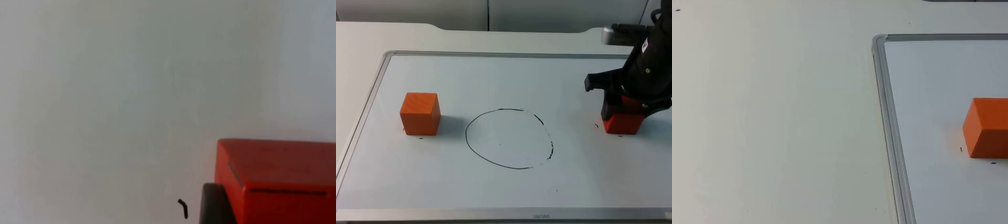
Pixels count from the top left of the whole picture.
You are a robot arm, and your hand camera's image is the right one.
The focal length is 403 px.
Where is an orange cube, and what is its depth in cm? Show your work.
Pixel: (991, 128)
Endpoints: (990, 97), (990, 158)
Size in the image = 158 - 97 = 61 px
Physical size: about 7.0 cm
Depth = focal length * physical size / size in the image = 403 * 7.0 / 61 = 46.2 cm
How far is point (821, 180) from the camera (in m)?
0.468
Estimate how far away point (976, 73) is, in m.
0.579
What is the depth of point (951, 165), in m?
0.474
